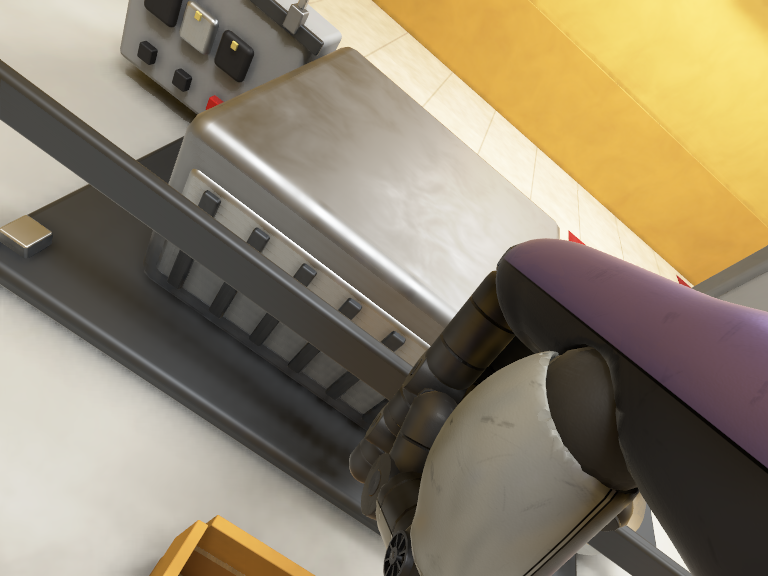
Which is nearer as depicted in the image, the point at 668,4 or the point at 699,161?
the point at 668,4

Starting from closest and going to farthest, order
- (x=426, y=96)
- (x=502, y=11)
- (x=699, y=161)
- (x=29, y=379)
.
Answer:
(x=29, y=379) < (x=426, y=96) < (x=502, y=11) < (x=699, y=161)

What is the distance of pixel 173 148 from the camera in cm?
63.9

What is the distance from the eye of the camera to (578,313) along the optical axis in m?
0.135

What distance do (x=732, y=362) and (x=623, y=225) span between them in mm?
5572

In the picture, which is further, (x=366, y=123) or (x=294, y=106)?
(x=366, y=123)

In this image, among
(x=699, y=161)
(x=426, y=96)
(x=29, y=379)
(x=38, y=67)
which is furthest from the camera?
(x=699, y=161)

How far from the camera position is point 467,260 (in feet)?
1.515

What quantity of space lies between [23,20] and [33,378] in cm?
57.4

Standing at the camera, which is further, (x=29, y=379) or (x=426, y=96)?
(x=426, y=96)

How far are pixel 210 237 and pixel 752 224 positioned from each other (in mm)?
5860

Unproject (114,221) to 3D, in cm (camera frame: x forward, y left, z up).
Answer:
(52.2, 31.7, 7.8)

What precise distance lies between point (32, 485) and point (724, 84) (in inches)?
212.60

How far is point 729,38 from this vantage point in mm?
3856

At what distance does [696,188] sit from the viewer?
14.977 ft

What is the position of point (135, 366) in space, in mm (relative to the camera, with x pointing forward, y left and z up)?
(454, 254, -80)

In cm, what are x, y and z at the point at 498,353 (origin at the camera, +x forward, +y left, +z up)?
(22.8, -5.9, -3.4)

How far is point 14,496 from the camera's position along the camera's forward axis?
0.366m

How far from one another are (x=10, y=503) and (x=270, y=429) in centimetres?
22.0

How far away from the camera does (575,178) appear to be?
4873mm

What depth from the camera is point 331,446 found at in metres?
0.515

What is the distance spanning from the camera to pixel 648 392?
0.100m

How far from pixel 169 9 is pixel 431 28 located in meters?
4.507
